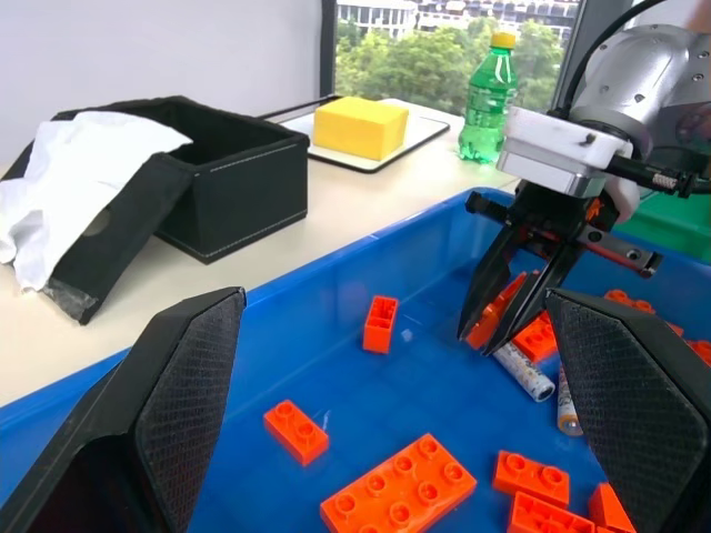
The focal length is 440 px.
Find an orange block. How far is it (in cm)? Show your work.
Location: (292, 428)
Opposite edges: (273, 408), (319, 455)
Span in the image = sqrt((319 - 273)^2 + (455 - 408)^2) = 66 px
Physical span: about 3.1 cm
Distance = focal length * physical span / span in the image = 440 * 3.1 / 66 = 20.7 cm
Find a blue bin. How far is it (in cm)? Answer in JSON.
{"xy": [300, 354], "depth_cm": 24.9}
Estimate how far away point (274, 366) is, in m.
0.237
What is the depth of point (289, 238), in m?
0.399
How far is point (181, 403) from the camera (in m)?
0.067
